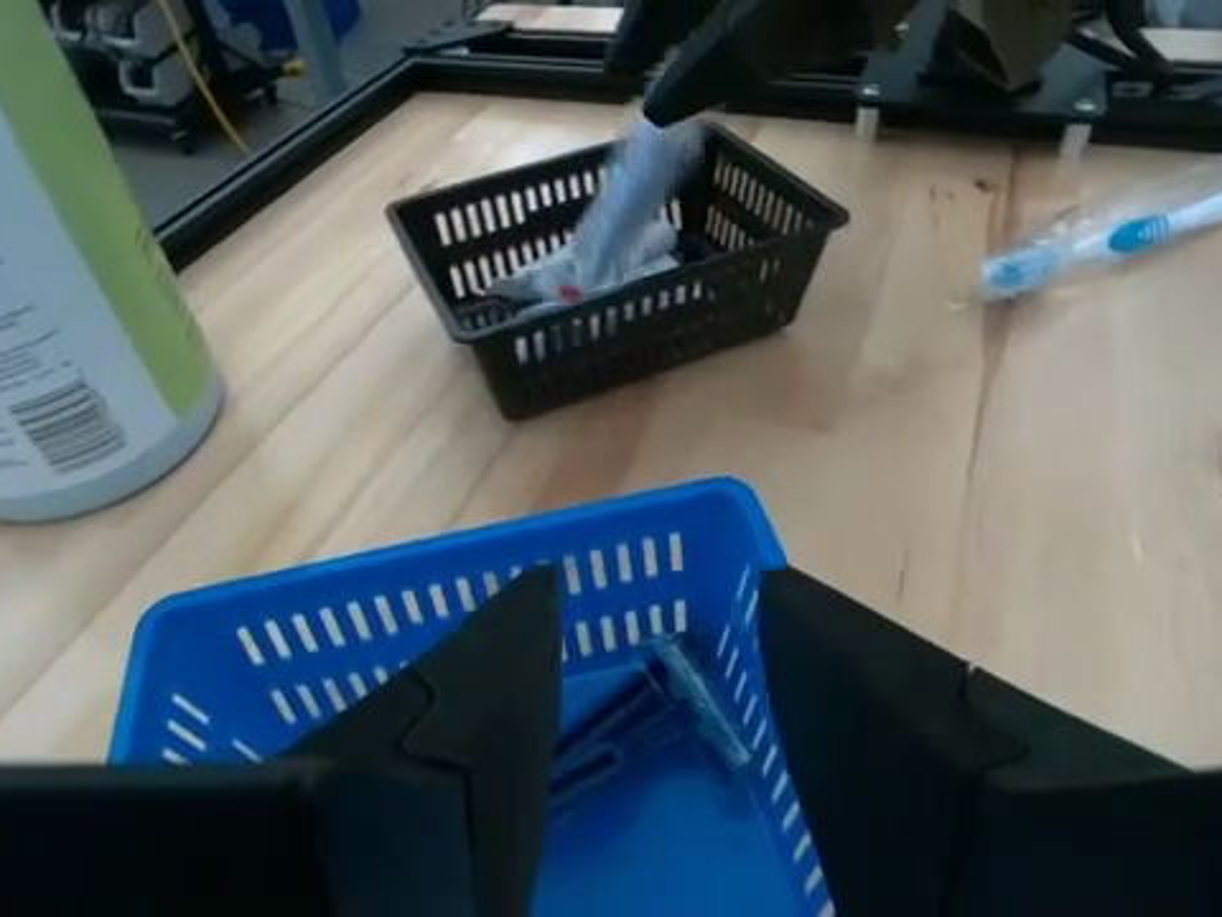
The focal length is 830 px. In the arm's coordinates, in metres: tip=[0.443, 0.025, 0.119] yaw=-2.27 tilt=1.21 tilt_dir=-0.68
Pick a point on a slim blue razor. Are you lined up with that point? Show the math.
Slim blue razor: pixel (701, 699)
Going straight down, the gripper lands: below the image
Error right in the image ≈ 0.012 m
Error up in the image ≈ 0.054 m
Image right, in the arm's axes = (cos(yaw), sin(yaw)) = (cos(-2.27), sin(-2.27)) = (-0.644, -0.765)
Image up, in the arm's axes = (-sin(yaw), cos(yaw)) = (0.765, -0.644)
Move = error right × image right + error up × image up = 0.012 × (-0.644, -0.765) + 0.054 × (0.765, -0.644) = (0.034, -0.044) m
Target = tip + move = (0.443, 0.025) + (0.034, -0.044) = (0.477, -0.019) m
Length of the move = √(0.034² + (-0.044)²) = 0.056 m
Lined up (within 0.02 m)? 0.056 ≥ 0.02, so no
